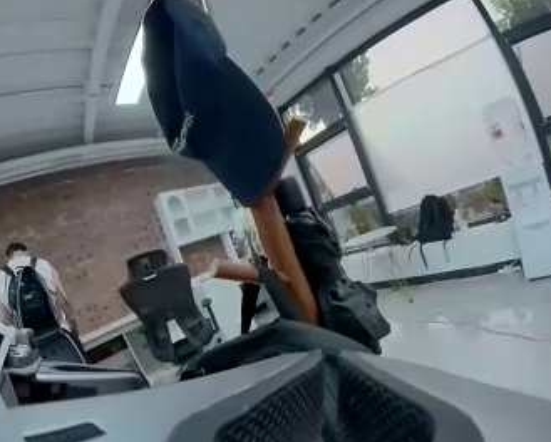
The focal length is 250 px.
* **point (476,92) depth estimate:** 1.6 m
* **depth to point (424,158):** 2.1 m
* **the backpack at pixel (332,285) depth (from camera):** 0.3 m
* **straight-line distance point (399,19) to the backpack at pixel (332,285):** 2.9 m
